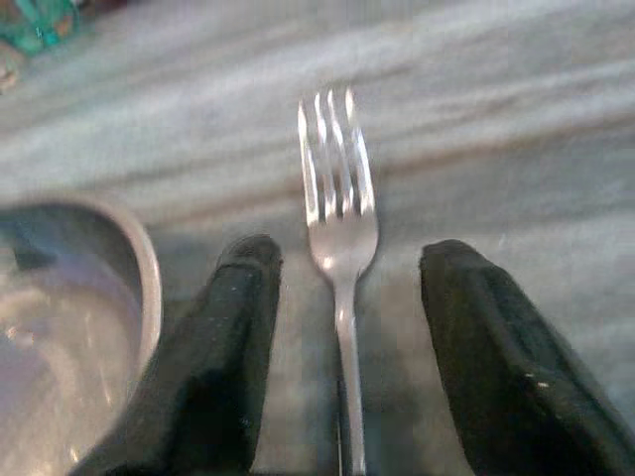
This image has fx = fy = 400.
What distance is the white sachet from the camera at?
I can't see the white sachet here.
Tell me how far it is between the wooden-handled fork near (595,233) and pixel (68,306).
I can't spot any wooden-handled fork.
